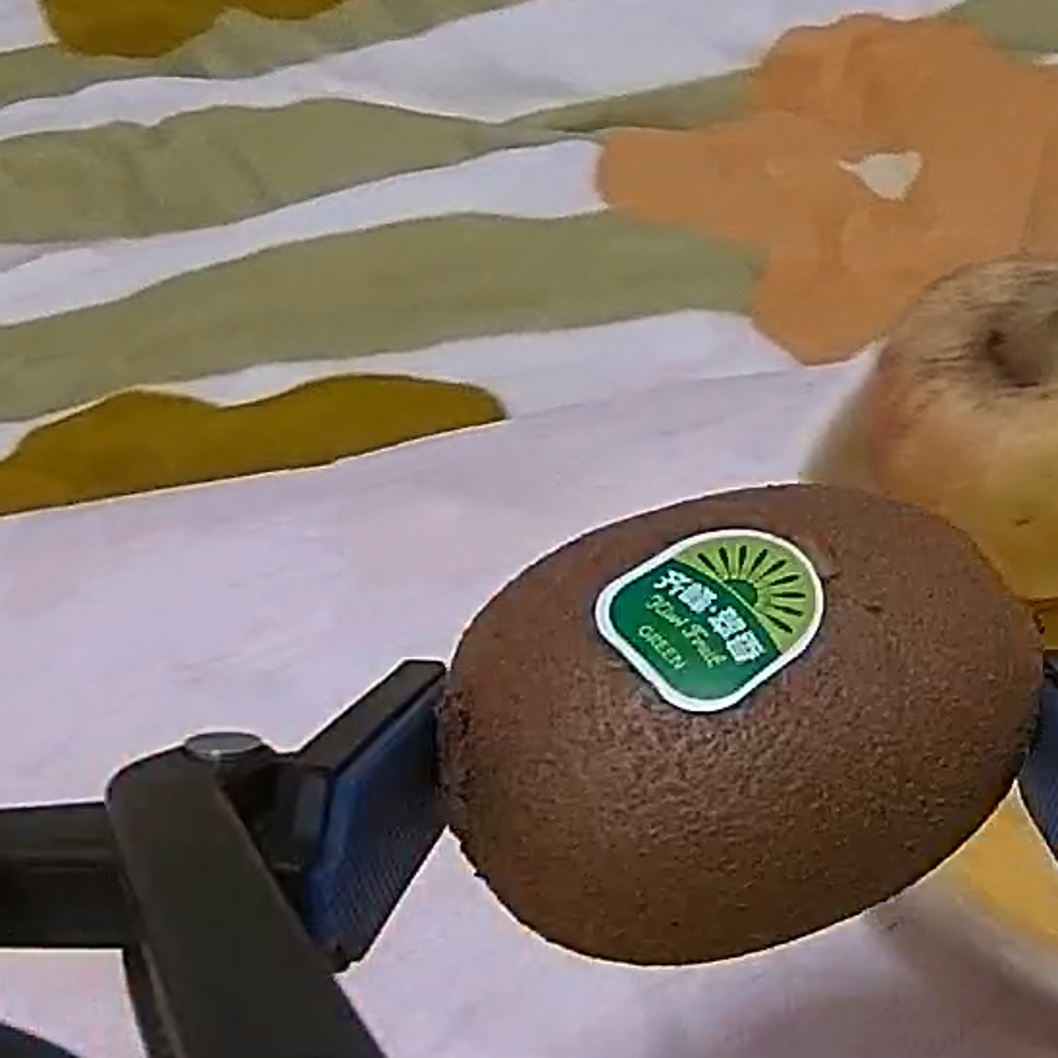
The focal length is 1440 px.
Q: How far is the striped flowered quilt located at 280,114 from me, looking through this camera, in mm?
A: Roughly 749 mm.
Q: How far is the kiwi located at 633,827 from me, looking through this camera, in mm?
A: Roughly 122 mm.
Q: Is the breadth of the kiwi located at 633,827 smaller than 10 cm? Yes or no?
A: Yes.
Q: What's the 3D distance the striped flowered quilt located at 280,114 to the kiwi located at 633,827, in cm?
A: Roughly 69 cm.
